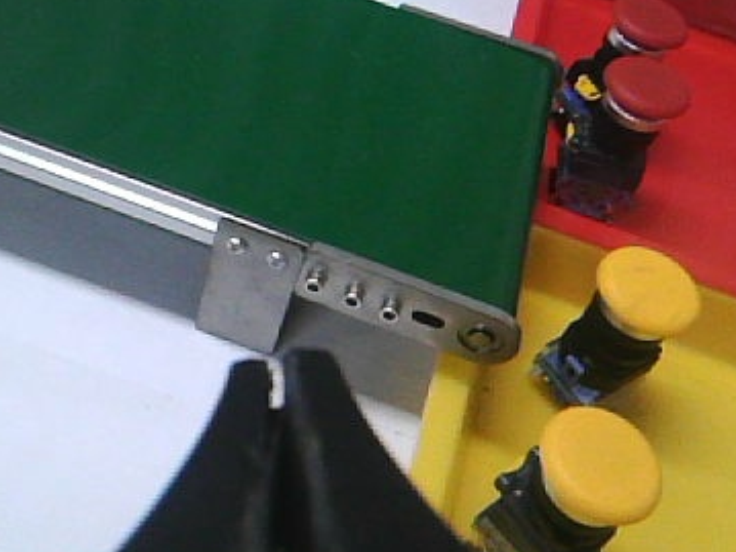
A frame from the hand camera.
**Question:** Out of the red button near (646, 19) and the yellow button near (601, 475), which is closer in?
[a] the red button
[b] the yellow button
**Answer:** [b]

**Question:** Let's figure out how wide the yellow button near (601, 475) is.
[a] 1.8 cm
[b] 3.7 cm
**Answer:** [b]

